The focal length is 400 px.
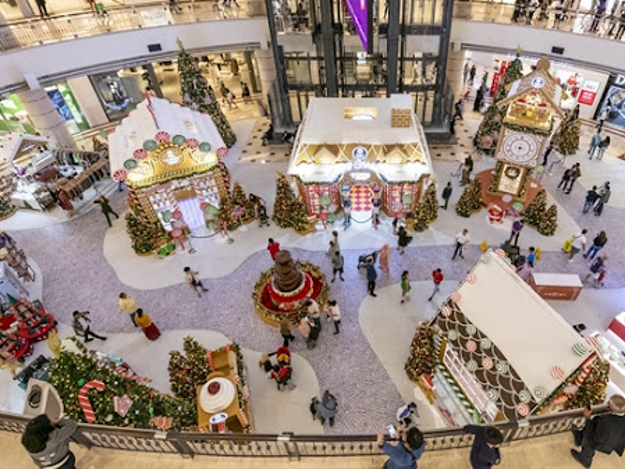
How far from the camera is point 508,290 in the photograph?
714 cm

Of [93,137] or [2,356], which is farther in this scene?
[93,137]

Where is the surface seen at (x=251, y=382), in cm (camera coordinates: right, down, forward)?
(-158, 389, 1076)

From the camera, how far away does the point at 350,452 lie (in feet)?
18.6

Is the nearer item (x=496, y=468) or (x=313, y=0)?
(x=496, y=468)

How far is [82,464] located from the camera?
607 cm

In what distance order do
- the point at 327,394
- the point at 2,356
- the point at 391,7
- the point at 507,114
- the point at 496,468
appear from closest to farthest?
the point at 496,468 < the point at 327,394 < the point at 2,356 < the point at 507,114 < the point at 391,7

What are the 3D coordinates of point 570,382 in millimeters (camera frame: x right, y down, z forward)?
(4290, 2456, 6391)

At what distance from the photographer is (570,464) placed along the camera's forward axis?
209 inches

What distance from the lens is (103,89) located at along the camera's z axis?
23879mm

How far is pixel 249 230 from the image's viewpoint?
1578 cm

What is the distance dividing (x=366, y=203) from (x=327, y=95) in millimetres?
7469

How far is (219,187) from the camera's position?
50.6ft

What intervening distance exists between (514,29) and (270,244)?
48.7ft

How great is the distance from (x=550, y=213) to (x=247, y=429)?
1231cm

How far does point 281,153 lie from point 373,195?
7.01 meters

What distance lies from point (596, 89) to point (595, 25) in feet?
18.7

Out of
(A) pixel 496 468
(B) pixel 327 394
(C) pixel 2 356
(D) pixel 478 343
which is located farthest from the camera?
(C) pixel 2 356

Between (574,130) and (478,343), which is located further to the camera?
(574,130)

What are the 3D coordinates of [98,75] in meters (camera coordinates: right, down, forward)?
(-11.73, -8.75, 23.27)

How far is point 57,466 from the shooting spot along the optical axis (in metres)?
5.42

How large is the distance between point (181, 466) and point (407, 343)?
22.9ft

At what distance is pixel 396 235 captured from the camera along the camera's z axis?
1485cm
